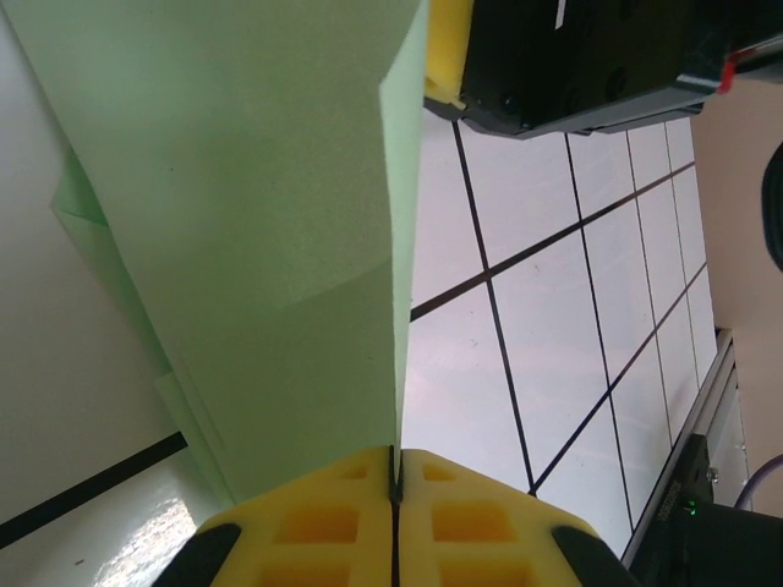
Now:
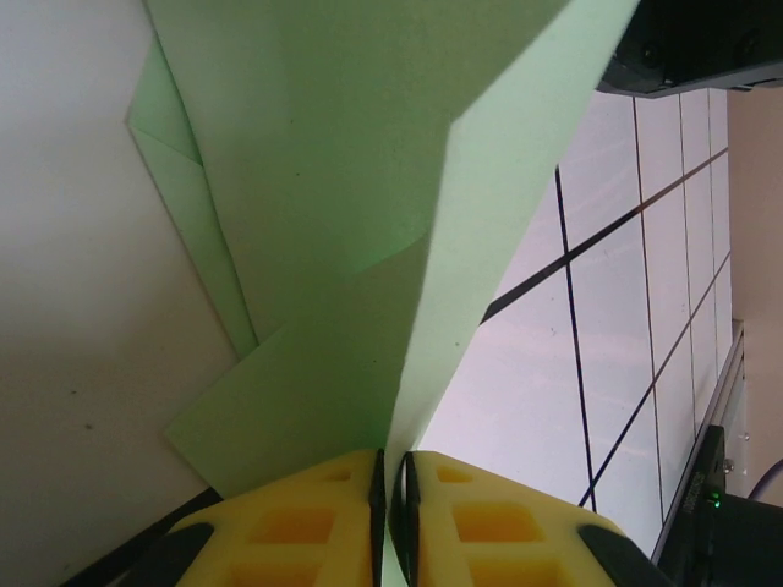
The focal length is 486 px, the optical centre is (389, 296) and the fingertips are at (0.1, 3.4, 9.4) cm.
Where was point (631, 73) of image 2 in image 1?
[495, 118]
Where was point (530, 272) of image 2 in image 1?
[441, 289]
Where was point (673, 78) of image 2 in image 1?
[529, 123]
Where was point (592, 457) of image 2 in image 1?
[532, 464]
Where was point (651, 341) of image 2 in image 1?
[603, 350]
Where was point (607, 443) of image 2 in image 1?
[551, 449]
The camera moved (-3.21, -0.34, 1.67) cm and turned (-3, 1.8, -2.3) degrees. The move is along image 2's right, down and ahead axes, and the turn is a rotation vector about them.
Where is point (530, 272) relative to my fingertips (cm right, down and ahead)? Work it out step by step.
Same point in image 1: (441, 289)
Lens distortion: small
With the camera's turn undone = (441, 289) rotated by (3, -1.8, 2.3) degrees = (426, 265)
Parallax in x = 426 − 530 = -104 px
Pixels from centre = 426 − 389 = 37 px
Depth = (focal length × move right − pixels from centre × move ahead) / parallax = (486 × (-3.21) − 37 × 1.67) / (-104) = (-1560.06 − 61.79) / (-104) = -1621.85 / (-104) = 15.6 cm
Right of the camera = (x − centre x) × depth / focal length = (530 − 389) × 15.6 / 486 = 4.5 cm
Down from the camera = (y − centre y) × depth / focal length = (272 − 296) × 15.6 / 486 = -0.8 cm
Offset = (right, down, depth) − fingertips = (4.5, -0.8, 15.6) − (0.1, 3.4, 9.4) = (4.4, -4.2, 6.2) cm
If I closed now, would that point be between the fingertips? no
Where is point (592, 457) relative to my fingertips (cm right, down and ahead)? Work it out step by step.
Same point in image 1: (532, 464)
Lens distortion: small
With the camera's turn undone = (532, 464) rotated by (3, -1.8, 2.3) degrees = (507, 440)
Parallax in x = 507 − 592 = -85 px
Pixels from centre = 507 − 389 = 118 px
Depth = (focal length × move right − pixels from centre × move ahead) / parallax = (486 × (-3.21) − 118 × 1.67) / (-85) = (-1560.06 − 197.06) / (-85) = -1757.12 / (-85) = 20.7 cm
Right of the camera ≈ 8.8 cm
Down from the camera ≈ 7.0 cm
Offset = (right, down, depth) − fingertips = (8.8, 7.0, 20.7) − (0.1, 3.4, 9.4) = (8.7, 3.6, 11.3) cm
If I closed now, would that point be between the fingertips? no
